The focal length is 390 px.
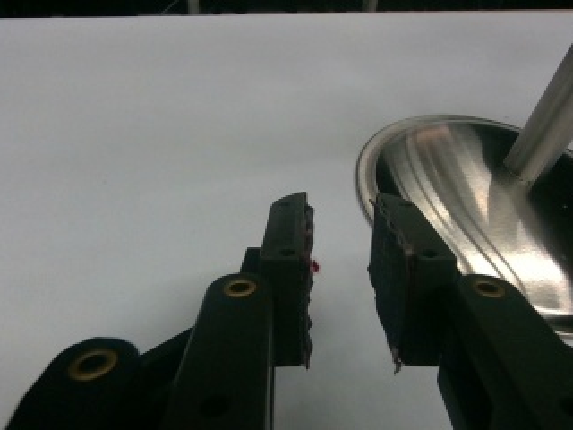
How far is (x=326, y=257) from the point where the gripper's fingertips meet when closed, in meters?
0.046

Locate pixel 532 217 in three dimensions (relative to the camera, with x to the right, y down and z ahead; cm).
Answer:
(11.2, 0.1, 17.1)

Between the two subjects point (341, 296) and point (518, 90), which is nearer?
point (341, 296)

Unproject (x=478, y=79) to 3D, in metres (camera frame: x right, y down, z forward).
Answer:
(0.144, -0.101, 0.284)

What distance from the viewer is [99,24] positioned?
0.955 ft

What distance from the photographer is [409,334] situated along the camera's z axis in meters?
0.077

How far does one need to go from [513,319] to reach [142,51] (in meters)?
0.278

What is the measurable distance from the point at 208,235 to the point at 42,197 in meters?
0.072

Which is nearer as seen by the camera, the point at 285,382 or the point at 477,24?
the point at 285,382

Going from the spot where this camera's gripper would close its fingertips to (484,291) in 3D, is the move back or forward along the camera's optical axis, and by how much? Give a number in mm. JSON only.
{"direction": "back", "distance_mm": 40}

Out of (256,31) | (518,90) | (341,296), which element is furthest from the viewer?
(256,31)

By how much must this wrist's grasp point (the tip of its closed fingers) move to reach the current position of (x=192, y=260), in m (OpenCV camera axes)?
(-0.050, 0.015, 0.038)

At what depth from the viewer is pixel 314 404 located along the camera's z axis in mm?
115

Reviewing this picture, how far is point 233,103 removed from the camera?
23.0 centimetres

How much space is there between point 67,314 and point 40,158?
3.49 inches

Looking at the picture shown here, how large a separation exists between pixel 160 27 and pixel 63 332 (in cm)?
24.8

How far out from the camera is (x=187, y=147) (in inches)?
7.74

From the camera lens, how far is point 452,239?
0.528 feet

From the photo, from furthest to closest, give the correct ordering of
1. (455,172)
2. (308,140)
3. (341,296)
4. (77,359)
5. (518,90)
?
(518,90) → (308,140) → (455,172) → (341,296) → (77,359)

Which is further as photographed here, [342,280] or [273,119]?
[273,119]

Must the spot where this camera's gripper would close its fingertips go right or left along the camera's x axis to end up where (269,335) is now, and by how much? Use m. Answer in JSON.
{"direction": "left", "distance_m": 0.018}

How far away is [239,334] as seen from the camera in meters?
0.061

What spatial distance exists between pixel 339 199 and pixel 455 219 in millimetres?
52

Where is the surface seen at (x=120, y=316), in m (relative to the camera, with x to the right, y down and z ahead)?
(-0.055, 0.033, 0.131)

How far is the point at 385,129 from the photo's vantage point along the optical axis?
0.217 m

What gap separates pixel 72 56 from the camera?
0.253 meters
